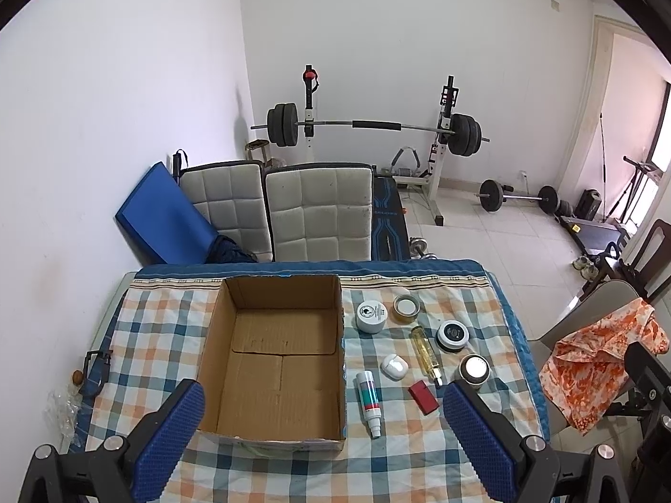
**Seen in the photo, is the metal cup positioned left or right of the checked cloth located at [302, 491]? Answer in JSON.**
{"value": "right"}

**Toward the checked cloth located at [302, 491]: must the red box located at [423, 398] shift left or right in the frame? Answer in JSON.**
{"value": "left"}

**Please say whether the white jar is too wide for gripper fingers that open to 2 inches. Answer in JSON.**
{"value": true}

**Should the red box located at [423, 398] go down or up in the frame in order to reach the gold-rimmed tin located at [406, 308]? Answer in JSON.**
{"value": "up"}

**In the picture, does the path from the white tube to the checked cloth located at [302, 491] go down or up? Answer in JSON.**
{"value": "down"}

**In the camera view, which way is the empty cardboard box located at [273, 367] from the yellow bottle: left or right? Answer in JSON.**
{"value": "left"}

